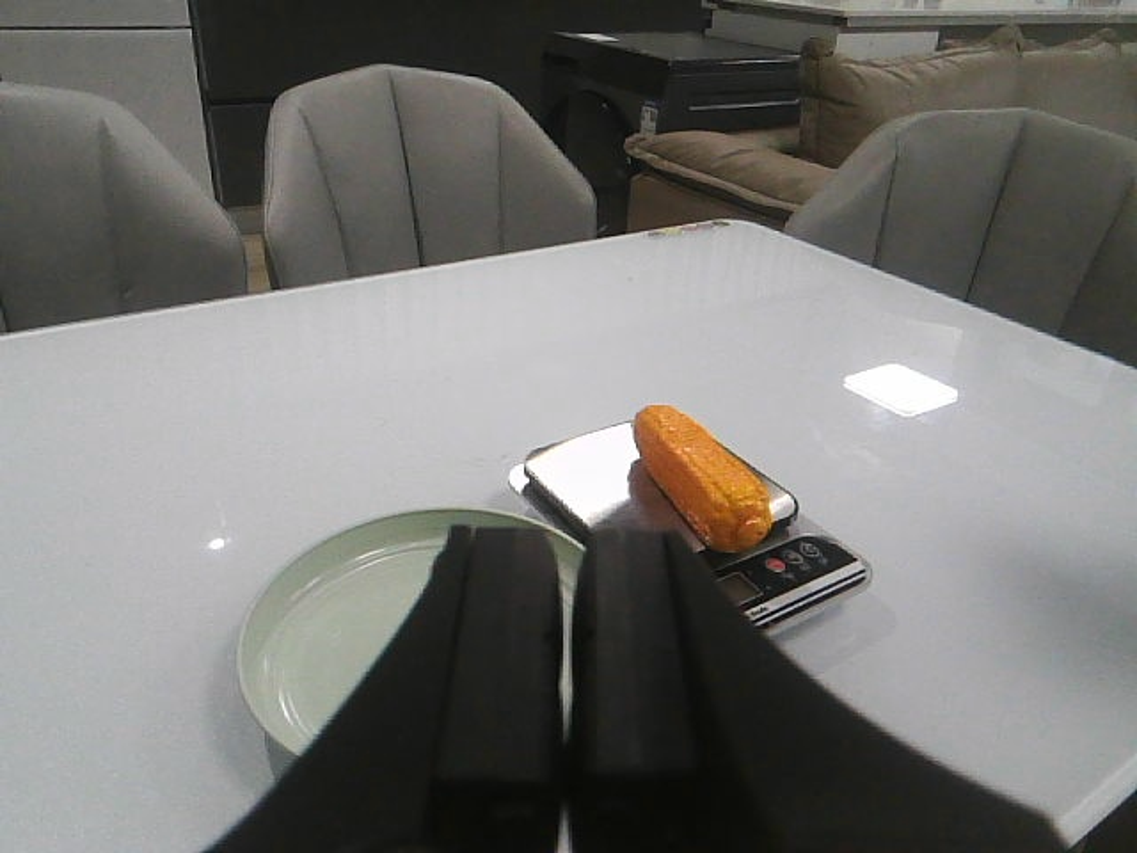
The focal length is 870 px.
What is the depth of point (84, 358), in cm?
76.6
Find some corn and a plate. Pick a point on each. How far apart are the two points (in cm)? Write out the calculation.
Corn: at (716, 493), depth ~ 48.9 cm
Plate: at (325, 617), depth ~ 47.5 cm
Difference in the image plane ~ 22.5 cm
Depth difference = 48.9 - 47.5 = 1.4 cm
Straight-line distance = sqrt(difference in the image plane**2 + depth difference**2) = sqrt(22.5**2 + 1.4**2) = 22.5 cm
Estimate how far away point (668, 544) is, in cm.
11.2
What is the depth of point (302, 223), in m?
1.144
